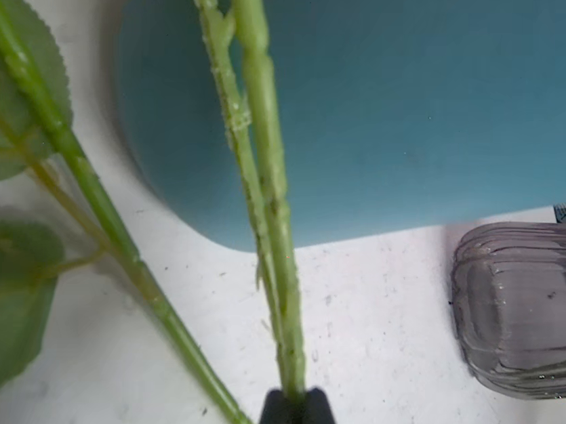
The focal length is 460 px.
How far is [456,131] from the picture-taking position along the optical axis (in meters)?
0.083

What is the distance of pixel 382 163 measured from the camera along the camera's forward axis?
0.311ft

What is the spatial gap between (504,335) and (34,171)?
0.261 meters

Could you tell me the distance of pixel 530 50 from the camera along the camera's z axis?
69 millimetres

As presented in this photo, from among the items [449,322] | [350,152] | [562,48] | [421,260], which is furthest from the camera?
[449,322]

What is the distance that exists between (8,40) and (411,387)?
22.4 centimetres

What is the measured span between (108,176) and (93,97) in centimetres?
2.1

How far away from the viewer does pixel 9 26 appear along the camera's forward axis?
10.0 centimetres

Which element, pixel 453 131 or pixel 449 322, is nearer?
pixel 453 131

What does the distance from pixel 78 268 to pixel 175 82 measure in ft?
0.164

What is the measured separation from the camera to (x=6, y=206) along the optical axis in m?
0.106

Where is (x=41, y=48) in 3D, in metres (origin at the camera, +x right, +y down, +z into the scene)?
(-0.060, -0.038, 0.110)

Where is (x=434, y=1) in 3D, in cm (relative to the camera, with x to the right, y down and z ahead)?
(2.5, -3.3, 7.2)

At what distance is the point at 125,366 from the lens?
126 mm

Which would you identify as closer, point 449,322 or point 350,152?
point 350,152

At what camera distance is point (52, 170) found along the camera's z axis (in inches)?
4.46

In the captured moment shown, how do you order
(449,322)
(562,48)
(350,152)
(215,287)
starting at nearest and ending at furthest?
(562,48)
(350,152)
(215,287)
(449,322)

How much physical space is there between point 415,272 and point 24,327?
0.205 m

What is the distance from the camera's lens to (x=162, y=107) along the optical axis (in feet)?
0.365

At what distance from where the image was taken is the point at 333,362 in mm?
195

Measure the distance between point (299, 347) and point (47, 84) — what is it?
0.084m

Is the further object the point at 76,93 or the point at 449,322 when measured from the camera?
the point at 449,322

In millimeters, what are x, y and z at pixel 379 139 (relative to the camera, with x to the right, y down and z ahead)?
(19, -14, 90)
